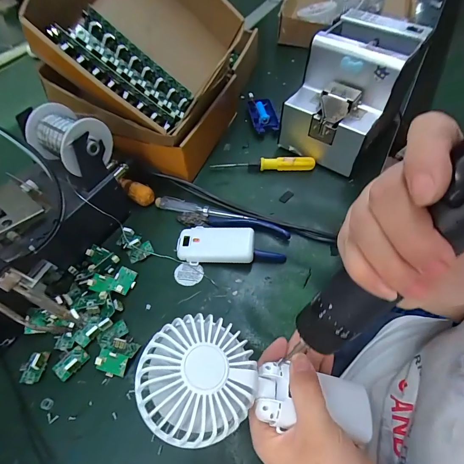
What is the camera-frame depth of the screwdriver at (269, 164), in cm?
47.4
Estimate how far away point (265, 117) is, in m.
0.539
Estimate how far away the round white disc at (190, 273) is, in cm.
37.5
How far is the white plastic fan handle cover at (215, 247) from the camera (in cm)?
38.5
